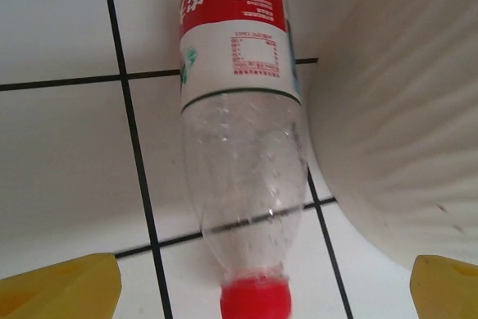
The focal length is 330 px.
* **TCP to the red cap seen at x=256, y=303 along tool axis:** 25 mm
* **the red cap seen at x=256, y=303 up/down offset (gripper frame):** 46 mm down
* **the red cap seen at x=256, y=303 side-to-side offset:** 4 mm left
